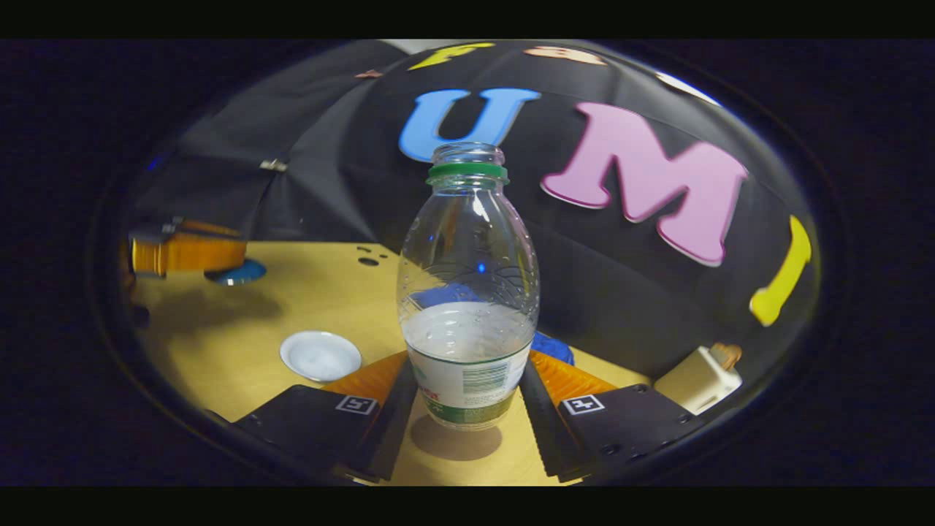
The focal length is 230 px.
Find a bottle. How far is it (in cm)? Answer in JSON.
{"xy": [469, 267], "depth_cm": 8.5}
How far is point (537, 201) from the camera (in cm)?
41.7
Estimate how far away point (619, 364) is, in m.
0.412
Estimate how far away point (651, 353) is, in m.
0.362
